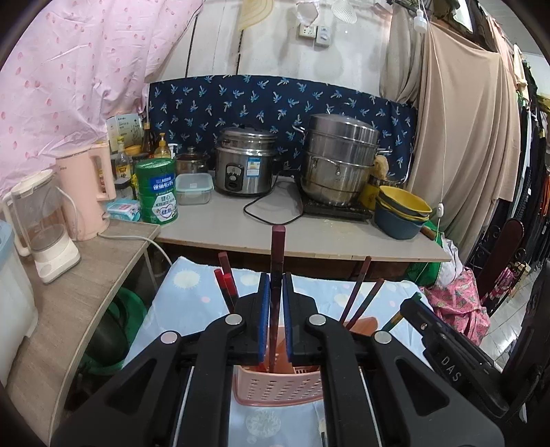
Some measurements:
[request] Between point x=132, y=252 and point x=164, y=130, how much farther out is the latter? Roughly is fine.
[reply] about 52cm
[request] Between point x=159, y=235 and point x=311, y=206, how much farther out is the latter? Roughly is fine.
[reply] about 21cm
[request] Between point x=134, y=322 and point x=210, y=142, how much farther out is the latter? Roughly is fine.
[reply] about 49cm
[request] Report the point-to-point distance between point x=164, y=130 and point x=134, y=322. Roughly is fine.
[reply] about 93cm
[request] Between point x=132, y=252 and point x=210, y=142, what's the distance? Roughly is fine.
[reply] about 75cm
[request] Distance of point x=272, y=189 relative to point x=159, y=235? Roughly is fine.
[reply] about 55cm
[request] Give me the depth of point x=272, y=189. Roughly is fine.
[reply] about 94cm
